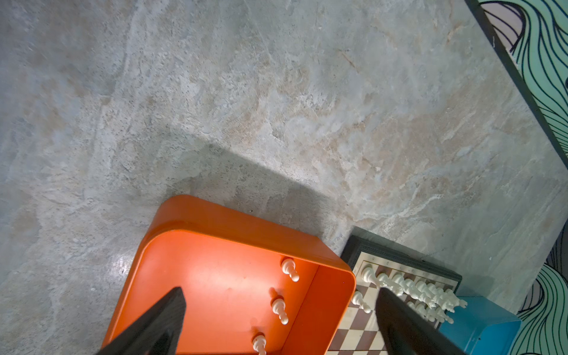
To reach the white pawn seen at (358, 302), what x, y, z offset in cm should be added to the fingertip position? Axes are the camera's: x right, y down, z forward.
(10.0, 9.1, 15.9)
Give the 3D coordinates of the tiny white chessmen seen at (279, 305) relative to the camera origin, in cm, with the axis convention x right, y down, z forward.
(-0.1, 12.9, 22.6)
